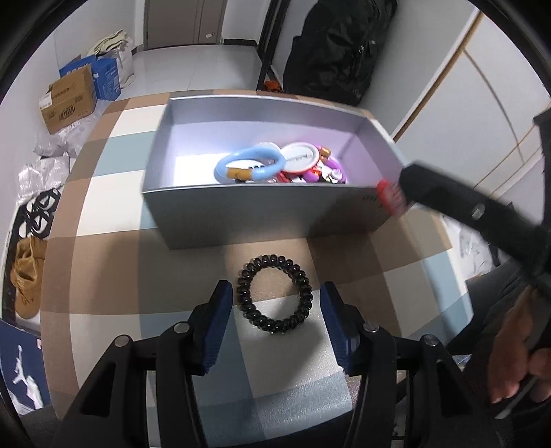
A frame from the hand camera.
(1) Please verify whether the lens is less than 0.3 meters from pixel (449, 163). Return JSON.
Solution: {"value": false}
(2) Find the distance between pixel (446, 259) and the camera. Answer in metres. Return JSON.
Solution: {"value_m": 0.197}
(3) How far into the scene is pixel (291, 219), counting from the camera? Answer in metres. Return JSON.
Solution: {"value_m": 0.135}
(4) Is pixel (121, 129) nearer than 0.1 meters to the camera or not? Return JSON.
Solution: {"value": false}
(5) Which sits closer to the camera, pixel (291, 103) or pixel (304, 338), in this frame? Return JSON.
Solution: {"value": "pixel (304, 338)"}
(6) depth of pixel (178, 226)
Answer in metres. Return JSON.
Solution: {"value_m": 0.114}
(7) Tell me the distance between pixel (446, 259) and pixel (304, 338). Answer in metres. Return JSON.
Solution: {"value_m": 0.207}
